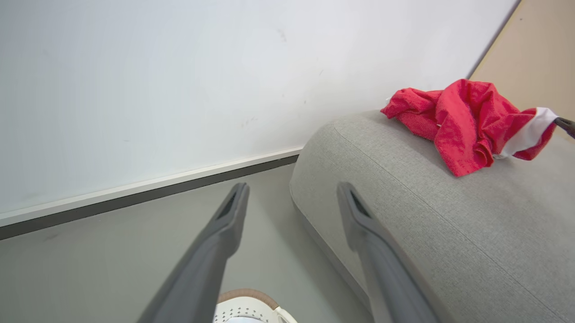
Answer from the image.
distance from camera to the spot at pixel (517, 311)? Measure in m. 0.262 m.
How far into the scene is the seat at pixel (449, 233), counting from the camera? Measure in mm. About 318 mm.
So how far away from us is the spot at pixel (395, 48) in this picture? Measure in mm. 797 mm from the camera.
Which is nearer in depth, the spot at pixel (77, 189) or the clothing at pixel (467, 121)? That's the clothing at pixel (467, 121).
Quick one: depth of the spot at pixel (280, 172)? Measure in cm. About 83.6 cm from the camera.
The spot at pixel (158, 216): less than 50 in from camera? Yes.
